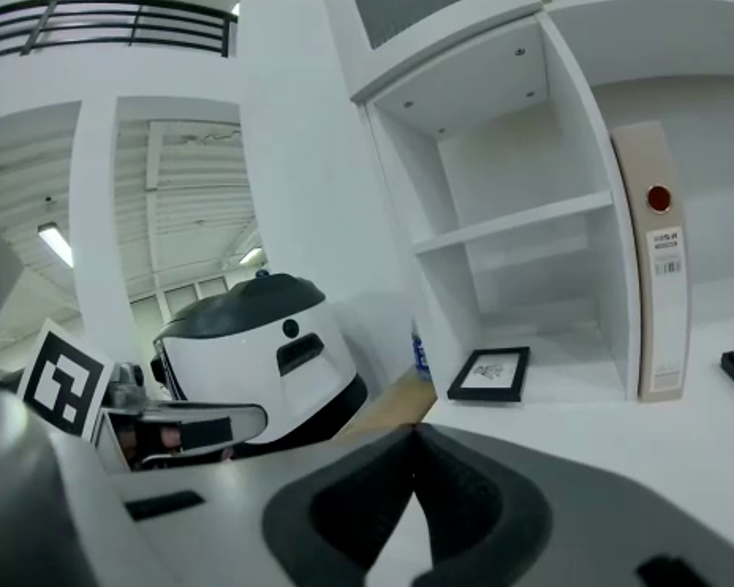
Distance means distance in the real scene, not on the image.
The Euclidean distance from the spot at (x=579, y=298) to the spot at (x=388, y=393) measures 0.528 meters.
The spot at (x=573, y=439) and the spot at (x=601, y=214) differ in depth, and the closer of them is the spot at (x=573, y=439).
The estimated distance from the spot at (x=609, y=358) to the spot at (x=356, y=255) is 0.793 meters.
Looking at the spot at (x=579, y=298) and the spot at (x=609, y=358), what sits nearer the lens is the spot at (x=609, y=358).
The camera sees the spot at (x=356, y=255) at a depth of 0.880 meters.
The spot at (x=573, y=439) and the spot at (x=544, y=124) sit about 0.575 meters from each other.
The spot at (x=388, y=393) is at a depth of 0.614 meters.
